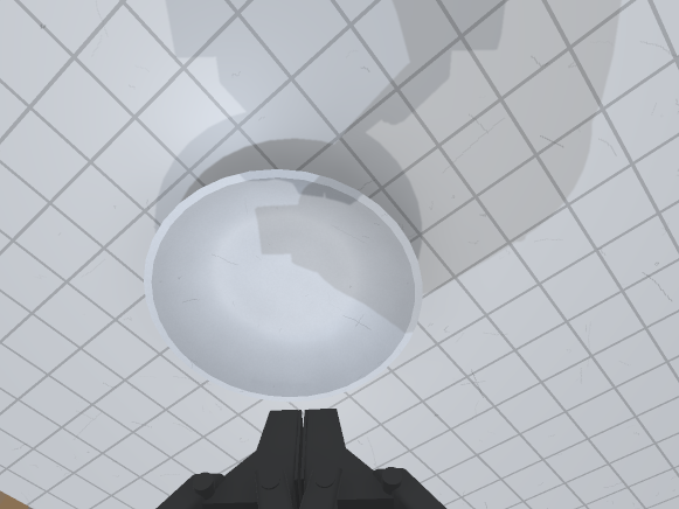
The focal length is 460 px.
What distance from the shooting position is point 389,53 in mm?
158

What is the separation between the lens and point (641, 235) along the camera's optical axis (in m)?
0.19

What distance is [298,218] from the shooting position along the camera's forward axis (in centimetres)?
18.3

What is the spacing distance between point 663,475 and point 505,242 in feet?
0.62

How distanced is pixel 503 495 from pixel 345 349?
0.501 feet

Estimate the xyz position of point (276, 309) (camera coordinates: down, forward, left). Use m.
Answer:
(0.025, 0.205, 0.028)

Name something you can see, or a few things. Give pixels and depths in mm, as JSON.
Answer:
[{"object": "bowl", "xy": [283, 285], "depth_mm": 198}]

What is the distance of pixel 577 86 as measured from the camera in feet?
0.54

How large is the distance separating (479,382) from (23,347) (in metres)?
0.22

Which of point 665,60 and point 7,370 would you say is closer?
point 665,60

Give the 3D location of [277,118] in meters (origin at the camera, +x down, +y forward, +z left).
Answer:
(-0.050, 0.168, 0.023)

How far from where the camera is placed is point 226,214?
0.583ft

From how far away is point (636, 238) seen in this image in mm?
194

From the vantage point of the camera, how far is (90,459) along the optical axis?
0.26 metres

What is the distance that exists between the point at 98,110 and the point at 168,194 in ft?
0.13

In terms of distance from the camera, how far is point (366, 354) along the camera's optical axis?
204 millimetres

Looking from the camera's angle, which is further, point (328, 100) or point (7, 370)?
point (7, 370)
